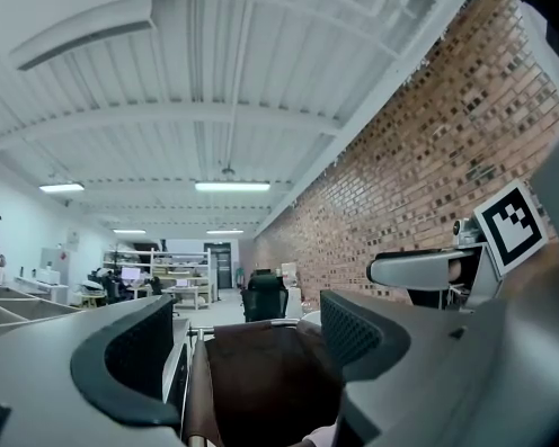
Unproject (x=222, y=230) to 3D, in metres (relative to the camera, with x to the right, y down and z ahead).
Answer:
(-1.624, 0.209, 4.701)

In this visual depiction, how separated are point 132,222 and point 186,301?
9.355 ft

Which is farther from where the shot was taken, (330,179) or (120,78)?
(330,179)

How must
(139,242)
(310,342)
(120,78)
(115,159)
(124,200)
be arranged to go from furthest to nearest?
(139,242) > (124,200) > (115,159) > (120,78) > (310,342)

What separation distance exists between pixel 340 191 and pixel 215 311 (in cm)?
379.6

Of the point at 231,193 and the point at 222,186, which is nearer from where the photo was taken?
the point at 222,186

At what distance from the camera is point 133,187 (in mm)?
2533

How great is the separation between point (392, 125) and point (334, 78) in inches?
30.97

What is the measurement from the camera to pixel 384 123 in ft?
4.53

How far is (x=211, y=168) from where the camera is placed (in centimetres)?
268.8

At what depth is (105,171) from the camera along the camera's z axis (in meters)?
2.01

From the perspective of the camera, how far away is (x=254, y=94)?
5.028 ft

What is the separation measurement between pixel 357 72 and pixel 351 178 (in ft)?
3.84

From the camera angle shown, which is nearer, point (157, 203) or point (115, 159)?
point (115, 159)

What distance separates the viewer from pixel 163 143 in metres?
1.88

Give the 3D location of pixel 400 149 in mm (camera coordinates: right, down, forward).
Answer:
(1070, -615, 1281)

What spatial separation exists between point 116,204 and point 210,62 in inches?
162.20

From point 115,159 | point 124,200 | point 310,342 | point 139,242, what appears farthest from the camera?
point 139,242

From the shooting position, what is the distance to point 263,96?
62.14 inches

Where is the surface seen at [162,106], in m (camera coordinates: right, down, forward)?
(-1.207, -1.260, 1.308)

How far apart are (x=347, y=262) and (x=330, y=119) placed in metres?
1.81

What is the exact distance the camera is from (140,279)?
12.540 ft

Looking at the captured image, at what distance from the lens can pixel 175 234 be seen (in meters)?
4.30
